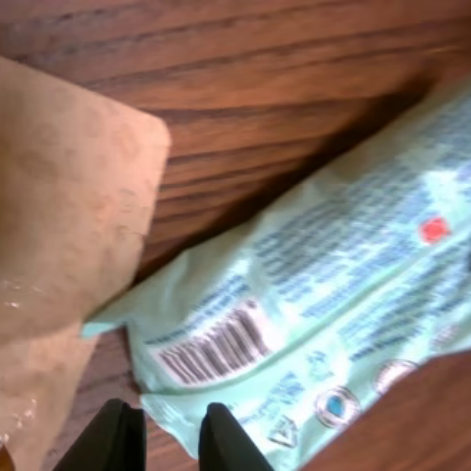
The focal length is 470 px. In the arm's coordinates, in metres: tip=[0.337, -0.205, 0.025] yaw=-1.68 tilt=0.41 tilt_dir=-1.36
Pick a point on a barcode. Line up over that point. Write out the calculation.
Barcode: pixel (224, 352)
Going straight down, the gripper lands at: (123, 361)
Gap right in the picture ≈ 0.020 m
Gap up in the picture ≈ 0.006 m
Picture right, in the arm's axes = (cos(yaw), sin(yaw)) = (cos(-1.68), sin(-1.68)) = (-0.109, -0.994)
Picture up, in the arm's axes = (-sin(yaw), cos(yaw)) = (0.994, -0.109)
Move = gap right × picture right + gap up × picture up = 0.020 × (-0.109, -0.994) + 0.006 × (0.994, -0.109) = (0.004, -0.021) m
Goal = tip + move = (0.337, -0.205) + (0.004, -0.021) = (0.341, -0.226) m
Distance to move = √(0.004² + (-0.021)²) = 0.021 m
Lined up before moving (within 0.02 m)? 0.021 ≥ 0.02, so no
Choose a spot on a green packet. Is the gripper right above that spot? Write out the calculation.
Green packet: pixel (300, 310)
Going straight down, the gripper lands at: (123, 361)
Gap right in the picture ≈ 0.036 m
Gap up in the picture ≈ 0.017 m
Picture right, in the arm's axes = (cos(yaw), sin(yaw)) = (cos(-1.68), sin(-1.68)) = (-0.109, -0.994)
Picture up, in the arm's axes = (-sin(yaw), cos(yaw)) = (0.994, -0.109)
Move = gap right × picture right + gap up × picture up = 0.036 × (-0.109, -0.994) + 0.017 × (0.994, -0.109) = (0.013, -0.038) m
Goal = tip + move = (0.337, -0.205) + (0.013, -0.038) = (0.350, -0.243) m
Distance to move = √(0.013² + (-0.038)²) = 0.040 m
Lined up (within 0.02 m)? 0.040 ≥ 0.02, so no
